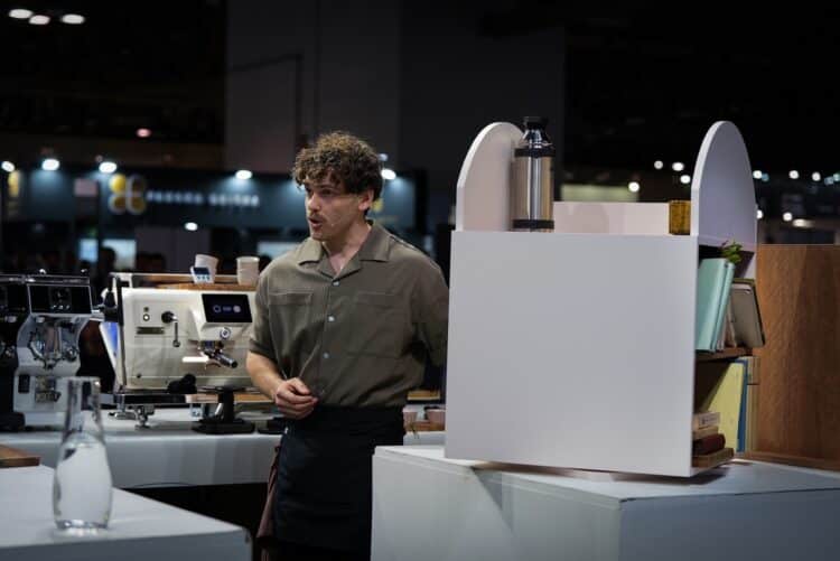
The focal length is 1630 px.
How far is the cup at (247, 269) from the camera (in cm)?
540.0
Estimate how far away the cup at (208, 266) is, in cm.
540.0
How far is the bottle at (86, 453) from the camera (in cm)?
299.0
